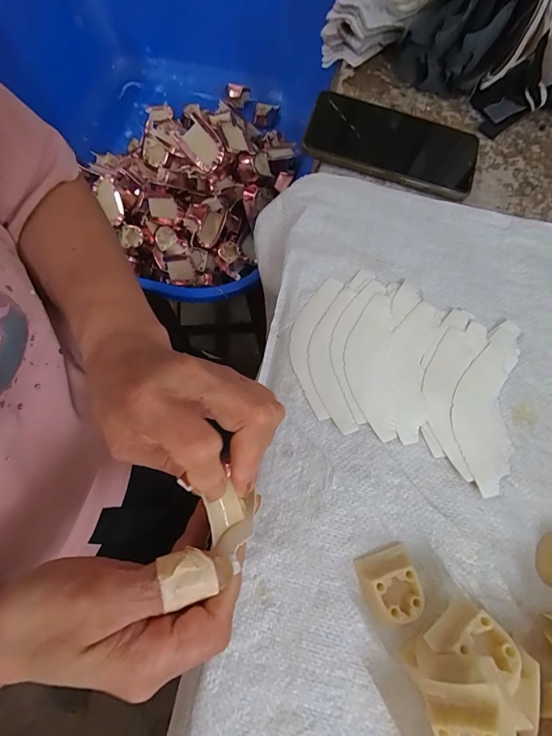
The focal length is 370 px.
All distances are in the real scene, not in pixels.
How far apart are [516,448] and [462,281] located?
14.5 cm

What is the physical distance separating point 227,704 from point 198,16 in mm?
923

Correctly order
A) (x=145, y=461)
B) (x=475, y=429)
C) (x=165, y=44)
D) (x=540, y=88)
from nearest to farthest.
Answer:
(x=145, y=461) < (x=475, y=429) < (x=540, y=88) < (x=165, y=44)

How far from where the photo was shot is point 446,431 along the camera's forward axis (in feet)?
0.934

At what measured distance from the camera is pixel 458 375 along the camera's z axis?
298mm

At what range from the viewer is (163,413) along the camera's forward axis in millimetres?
160

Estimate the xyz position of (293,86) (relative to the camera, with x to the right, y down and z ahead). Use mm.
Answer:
(31, -490, 651)

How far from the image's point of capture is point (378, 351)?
0.980 ft

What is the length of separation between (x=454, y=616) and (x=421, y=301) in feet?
0.747

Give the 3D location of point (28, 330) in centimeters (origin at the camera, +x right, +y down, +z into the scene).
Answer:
(-14.7, -2.2, 22.2)

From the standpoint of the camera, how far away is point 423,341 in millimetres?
305

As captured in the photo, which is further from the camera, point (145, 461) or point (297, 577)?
point (297, 577)

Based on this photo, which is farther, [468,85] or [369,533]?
[468,85]

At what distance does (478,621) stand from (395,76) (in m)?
0.488

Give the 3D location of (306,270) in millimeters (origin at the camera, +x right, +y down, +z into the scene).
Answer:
(26, -83, 320)

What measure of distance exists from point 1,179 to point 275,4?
2.059 ft

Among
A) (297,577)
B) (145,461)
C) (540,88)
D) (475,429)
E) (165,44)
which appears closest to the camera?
(145,461)

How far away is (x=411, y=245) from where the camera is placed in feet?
1.091

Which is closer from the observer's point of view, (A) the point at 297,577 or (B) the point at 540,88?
(A) the point at 297,577

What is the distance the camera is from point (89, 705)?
834 millimetres

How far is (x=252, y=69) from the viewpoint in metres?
0.671

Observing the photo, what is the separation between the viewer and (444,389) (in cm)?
29.4

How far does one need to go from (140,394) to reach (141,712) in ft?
3.413
